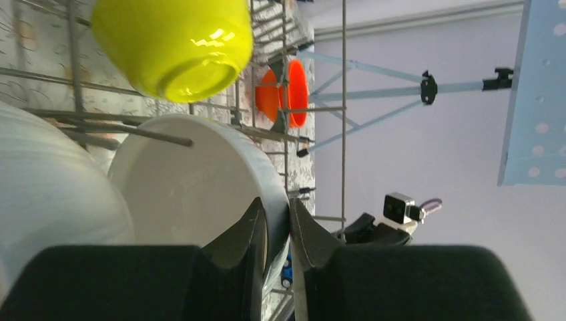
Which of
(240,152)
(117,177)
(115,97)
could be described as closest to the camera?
(240,152)

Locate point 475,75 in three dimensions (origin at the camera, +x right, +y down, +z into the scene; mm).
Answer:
(514, -238, 764)

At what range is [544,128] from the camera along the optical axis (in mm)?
531

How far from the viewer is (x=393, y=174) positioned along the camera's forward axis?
33.09 inches

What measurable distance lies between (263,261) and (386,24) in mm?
886

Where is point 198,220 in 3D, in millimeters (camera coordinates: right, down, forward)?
(-56, 37, 188)

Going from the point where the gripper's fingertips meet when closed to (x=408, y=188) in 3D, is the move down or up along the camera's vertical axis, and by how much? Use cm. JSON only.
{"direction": "down", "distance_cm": 5.2}

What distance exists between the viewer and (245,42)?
0.665 feet

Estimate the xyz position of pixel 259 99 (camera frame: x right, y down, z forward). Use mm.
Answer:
(-42, -108, 482)

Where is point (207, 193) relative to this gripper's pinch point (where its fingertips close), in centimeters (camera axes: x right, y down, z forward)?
(-4.7, 0.1, 3.6)

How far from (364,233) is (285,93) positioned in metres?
0.24

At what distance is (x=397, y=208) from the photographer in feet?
1.47

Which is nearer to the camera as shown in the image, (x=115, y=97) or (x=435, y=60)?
(x=115, y=97)

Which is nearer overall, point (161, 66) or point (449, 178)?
point (161, 66)

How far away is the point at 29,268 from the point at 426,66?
0.93 m

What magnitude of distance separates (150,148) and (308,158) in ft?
2.12

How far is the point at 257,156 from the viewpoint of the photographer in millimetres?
136

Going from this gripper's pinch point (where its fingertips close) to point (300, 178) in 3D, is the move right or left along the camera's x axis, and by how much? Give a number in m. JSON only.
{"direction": "right", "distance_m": 0.042}

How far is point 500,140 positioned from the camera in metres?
0.74

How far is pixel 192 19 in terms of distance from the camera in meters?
0.17

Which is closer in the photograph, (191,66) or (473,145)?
(191,66)

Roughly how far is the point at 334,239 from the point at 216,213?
4.45 inches

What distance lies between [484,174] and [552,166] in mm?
218

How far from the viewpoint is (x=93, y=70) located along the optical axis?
221 millimetres

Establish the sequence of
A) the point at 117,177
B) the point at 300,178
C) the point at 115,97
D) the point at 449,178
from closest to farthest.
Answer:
1. the point at 117,177
2. the point at 115,97
3. the point at 300,178
4. the point at 449,178

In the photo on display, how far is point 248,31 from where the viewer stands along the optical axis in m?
0.20

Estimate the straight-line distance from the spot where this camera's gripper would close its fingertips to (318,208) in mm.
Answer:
778
